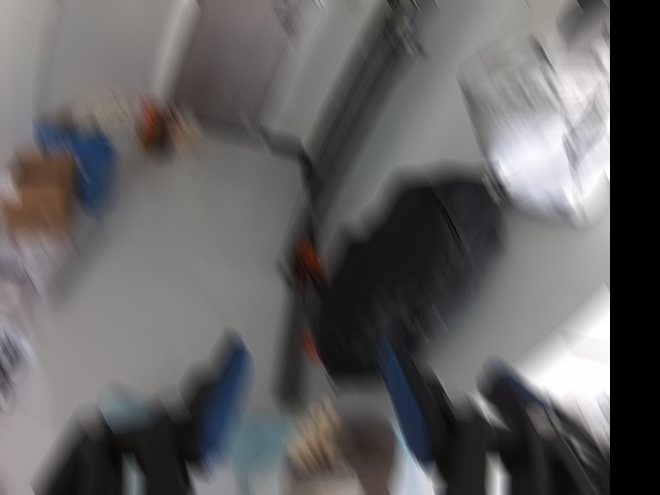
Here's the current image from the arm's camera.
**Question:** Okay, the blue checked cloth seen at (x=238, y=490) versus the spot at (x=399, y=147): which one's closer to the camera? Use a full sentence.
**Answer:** Of the blue checked cloth seen at (x=238, y=490) and the spot at (x=399, y=147), the camera is closer to the blue checked cloth seen at (x=238, y=490).

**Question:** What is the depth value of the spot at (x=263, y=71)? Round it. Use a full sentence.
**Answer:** Looking through the camera, the spot at (x=263, y=71) is about 76 in away.

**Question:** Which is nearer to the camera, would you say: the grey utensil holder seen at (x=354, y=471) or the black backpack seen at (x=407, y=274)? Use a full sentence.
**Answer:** The grey utensil holder seen at (x=354, y=471) and the black backpack seen at (x=407, y=274) differ in depth, and the closer of them is the grey utensil holder.

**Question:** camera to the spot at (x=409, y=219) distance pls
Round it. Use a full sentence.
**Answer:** The spot at (x=409, y=219) appears at a camera distance of 18 in.

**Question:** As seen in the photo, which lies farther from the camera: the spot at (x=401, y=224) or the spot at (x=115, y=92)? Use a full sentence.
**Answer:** Of the spot at (x=401, y=224) and the spot at (x=115, y=92), the one farther from the camera is the spot at (x=115, y=92).

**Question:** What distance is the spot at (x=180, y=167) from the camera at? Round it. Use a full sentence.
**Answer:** The distance from the camera to the spot at (x=180, y=167) is 61 in.

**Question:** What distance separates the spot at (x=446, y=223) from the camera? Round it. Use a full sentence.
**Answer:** Looking through the camera, the spot at (x=446, y=223) is about 16 in away.

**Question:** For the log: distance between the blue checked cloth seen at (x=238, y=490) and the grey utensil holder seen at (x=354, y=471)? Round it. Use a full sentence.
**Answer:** distance from the blue checked cloth seen at (x=238, y=490) to the grey utensil holder seen at (x=354, y=471) is roughly 6 in

